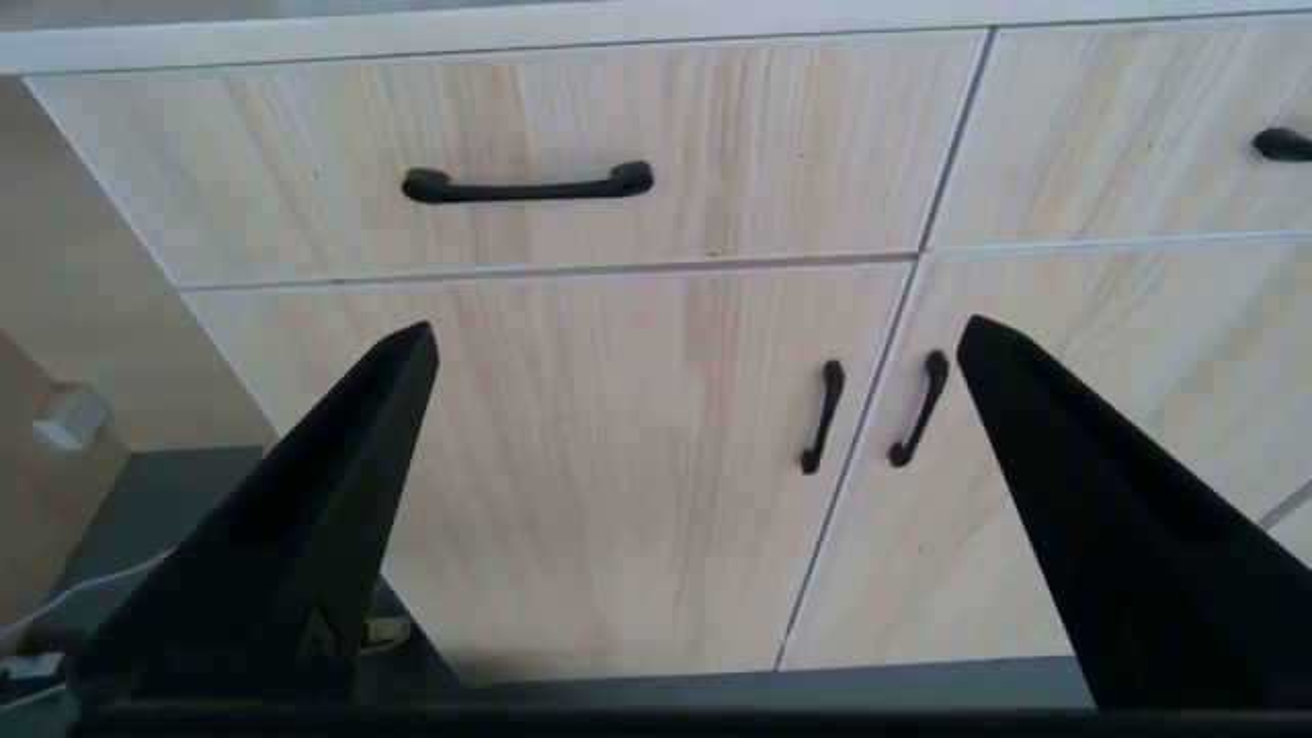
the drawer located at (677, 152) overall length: 46.4 cm
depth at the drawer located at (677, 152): 36.8 cm
